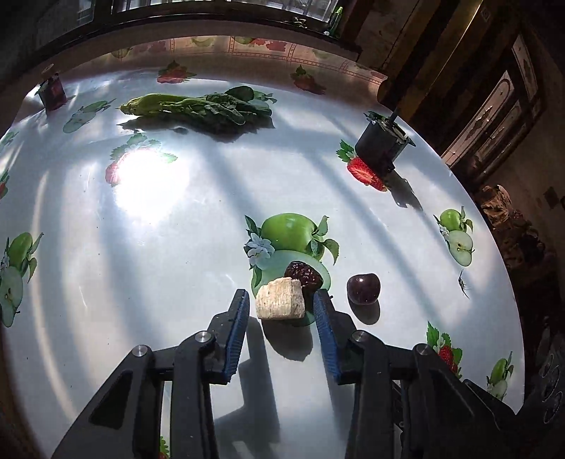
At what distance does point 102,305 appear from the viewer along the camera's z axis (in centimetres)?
10.1

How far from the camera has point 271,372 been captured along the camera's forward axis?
0.115 metres

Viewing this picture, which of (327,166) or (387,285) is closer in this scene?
(387,285)

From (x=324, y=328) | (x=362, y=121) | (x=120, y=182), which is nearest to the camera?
(x=324, y=328)

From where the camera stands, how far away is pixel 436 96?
0.749m

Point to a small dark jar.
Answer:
[53, 92]

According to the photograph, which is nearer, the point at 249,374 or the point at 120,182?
the point at 249,374

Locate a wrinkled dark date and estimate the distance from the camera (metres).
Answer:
(304, 273), 0.139 metres

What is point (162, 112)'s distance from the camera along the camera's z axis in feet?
0.659

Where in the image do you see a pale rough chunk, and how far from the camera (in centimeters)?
(278, 298), 11.5 centimeters

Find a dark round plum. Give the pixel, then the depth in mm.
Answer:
(363, 288), 144 mm

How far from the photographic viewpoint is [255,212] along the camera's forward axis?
0.172 metres

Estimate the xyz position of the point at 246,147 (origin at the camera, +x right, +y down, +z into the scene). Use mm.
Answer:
(-37, -94, 211)

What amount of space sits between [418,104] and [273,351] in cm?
126.9

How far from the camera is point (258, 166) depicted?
0.656 ft

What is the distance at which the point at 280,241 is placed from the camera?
0.165 metres

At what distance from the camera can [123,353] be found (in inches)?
3.63

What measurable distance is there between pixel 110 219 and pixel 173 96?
0.165 m

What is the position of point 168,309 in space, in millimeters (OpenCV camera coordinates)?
(-70, 44, 117)

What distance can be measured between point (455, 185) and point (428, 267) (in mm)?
190

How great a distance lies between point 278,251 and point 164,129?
18.8cm
